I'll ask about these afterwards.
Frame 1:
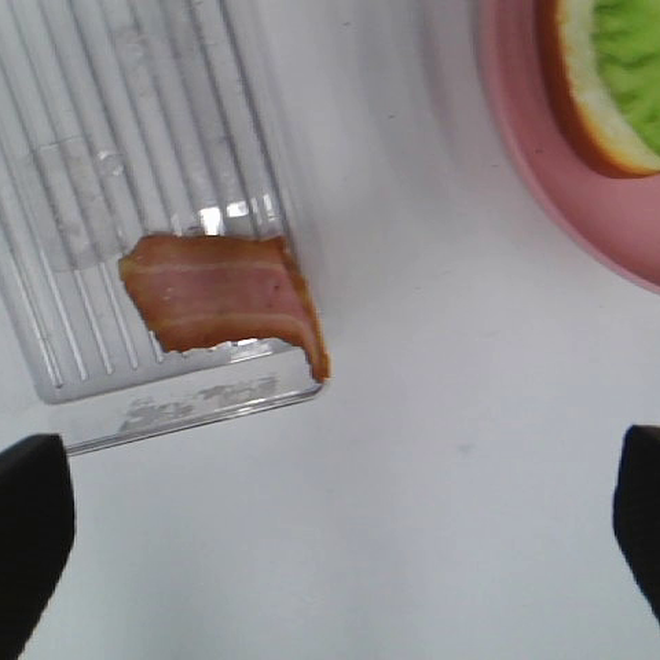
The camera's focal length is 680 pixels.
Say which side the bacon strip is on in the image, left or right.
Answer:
left
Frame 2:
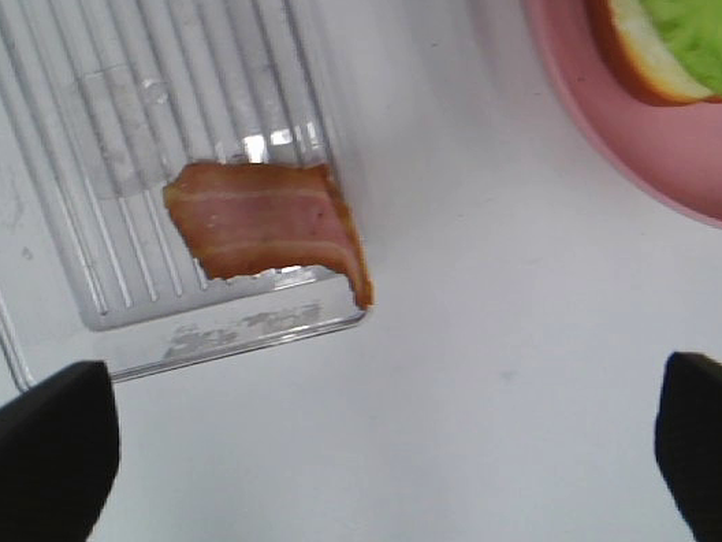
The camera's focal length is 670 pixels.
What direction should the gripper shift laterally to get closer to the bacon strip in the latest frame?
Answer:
left
